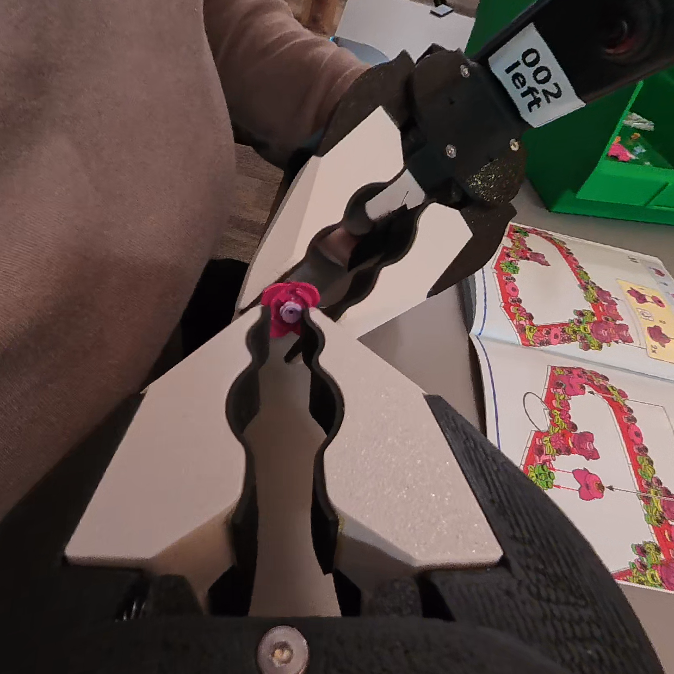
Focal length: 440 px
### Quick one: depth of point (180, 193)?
Around 19.0 centimetres.

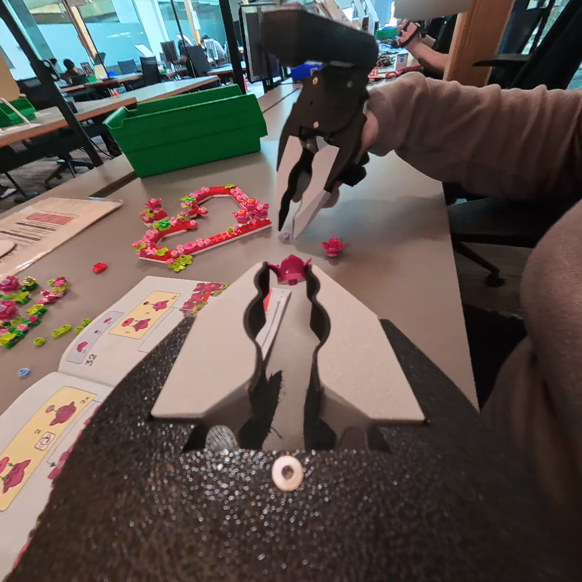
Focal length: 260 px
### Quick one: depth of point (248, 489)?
Around 4.7 centimetres.

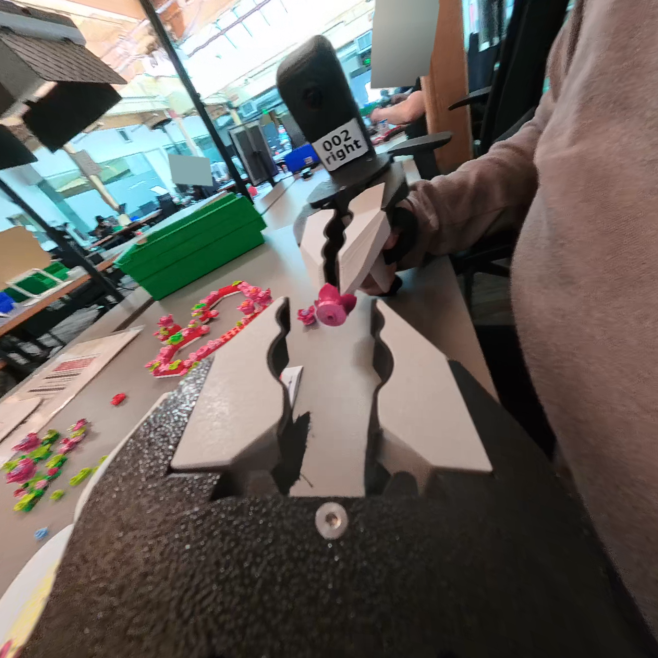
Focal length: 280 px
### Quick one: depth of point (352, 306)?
Around 14.6 centimetres.

